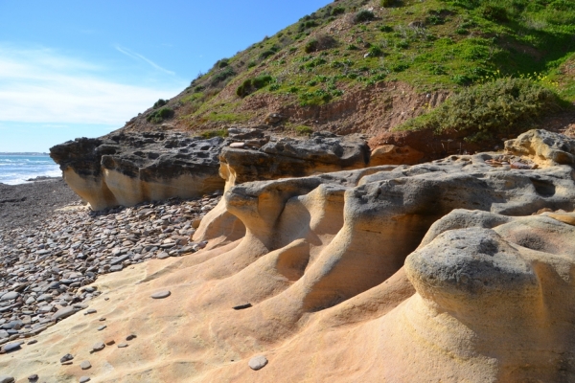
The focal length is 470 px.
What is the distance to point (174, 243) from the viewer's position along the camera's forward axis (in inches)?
260

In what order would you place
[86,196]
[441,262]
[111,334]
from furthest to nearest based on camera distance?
[86,196] > [111,334] > [441,262]

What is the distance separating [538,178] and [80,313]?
15.0ft

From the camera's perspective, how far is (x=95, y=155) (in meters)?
12.2

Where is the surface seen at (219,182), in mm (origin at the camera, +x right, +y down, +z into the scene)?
(-1472, -198, 10211)

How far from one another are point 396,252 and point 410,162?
4.03 meters

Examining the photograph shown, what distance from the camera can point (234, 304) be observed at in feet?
12.8

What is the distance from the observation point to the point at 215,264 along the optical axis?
16.0 ft

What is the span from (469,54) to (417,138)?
10025mm

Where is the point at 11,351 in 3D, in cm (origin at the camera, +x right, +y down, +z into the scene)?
(-260, 151, 442)

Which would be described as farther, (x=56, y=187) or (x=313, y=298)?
(x=56, y=187)

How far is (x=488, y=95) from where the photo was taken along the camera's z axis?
7.99 m

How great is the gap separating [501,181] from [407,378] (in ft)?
6.72

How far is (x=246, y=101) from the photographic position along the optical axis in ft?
60.4

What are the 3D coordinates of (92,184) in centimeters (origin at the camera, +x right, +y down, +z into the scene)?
(-513, -19, 1233)

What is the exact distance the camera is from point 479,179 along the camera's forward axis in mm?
3750

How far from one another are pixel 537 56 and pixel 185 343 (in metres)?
17.6

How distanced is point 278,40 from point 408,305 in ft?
101

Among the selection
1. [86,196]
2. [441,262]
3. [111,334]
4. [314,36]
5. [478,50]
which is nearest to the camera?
[441,262]

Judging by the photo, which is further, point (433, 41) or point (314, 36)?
point (314, 36)

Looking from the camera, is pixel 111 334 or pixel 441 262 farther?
pixel 111 334

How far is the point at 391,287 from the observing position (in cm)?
315

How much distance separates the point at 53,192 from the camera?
23.7m
